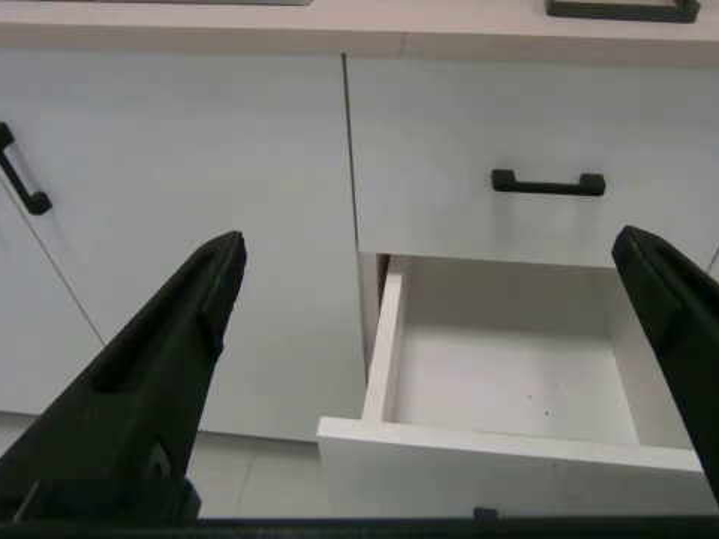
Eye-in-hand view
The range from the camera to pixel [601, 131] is 40.8 cm.
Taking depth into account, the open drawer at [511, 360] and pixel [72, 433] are 60.3 cm apart.
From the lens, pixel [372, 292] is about 57.4 cm away.
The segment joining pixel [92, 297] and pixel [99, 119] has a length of 26.9 cm.
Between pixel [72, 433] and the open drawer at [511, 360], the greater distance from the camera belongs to the open drawer at [511, 360].
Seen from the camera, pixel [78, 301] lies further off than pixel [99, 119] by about 18.7 cm.
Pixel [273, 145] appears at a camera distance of 47.0 cm.
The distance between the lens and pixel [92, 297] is 66.1 cm.
